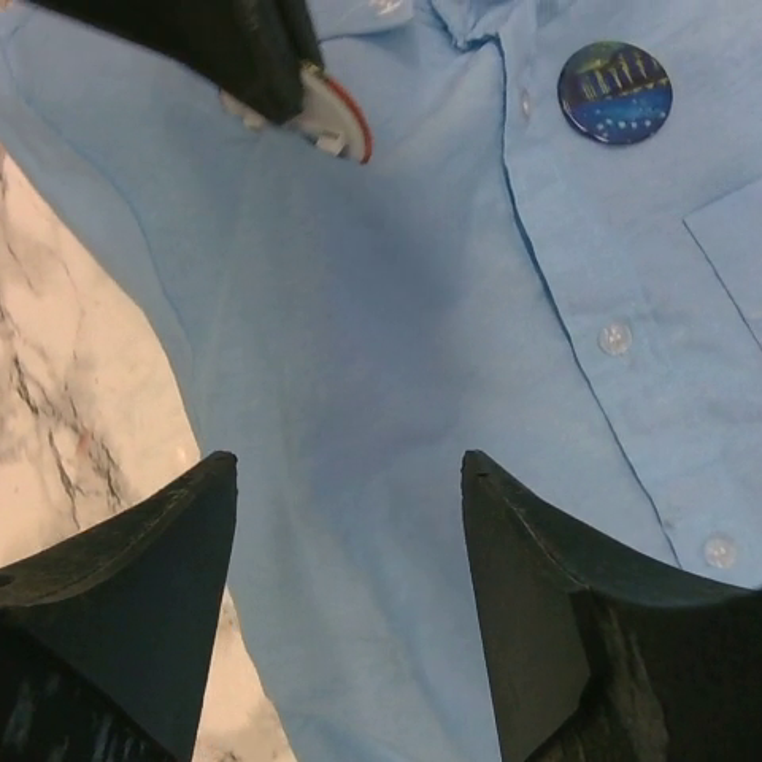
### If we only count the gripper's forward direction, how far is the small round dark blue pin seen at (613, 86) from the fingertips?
16.2 centimetres.

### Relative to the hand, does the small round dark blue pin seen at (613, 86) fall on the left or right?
Right.

